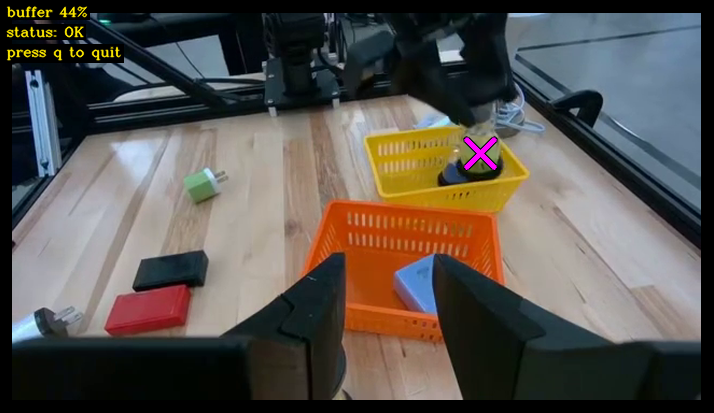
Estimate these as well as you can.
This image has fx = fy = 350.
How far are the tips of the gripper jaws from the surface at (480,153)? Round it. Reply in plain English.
Measured from the fingertips, the surface at (480,153) is 28 cm away.
